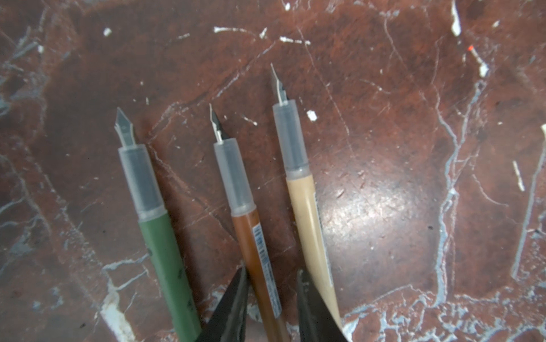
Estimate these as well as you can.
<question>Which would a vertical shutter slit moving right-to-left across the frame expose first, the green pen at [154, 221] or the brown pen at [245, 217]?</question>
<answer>the brown pen</answer>
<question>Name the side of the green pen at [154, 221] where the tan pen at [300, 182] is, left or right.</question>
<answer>right</answer>
